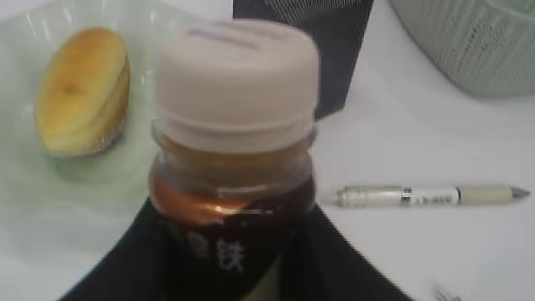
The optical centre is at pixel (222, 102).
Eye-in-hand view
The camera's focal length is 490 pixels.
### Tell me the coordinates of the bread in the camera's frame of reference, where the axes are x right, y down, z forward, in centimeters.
[-9.4, -0.9, 32.7]

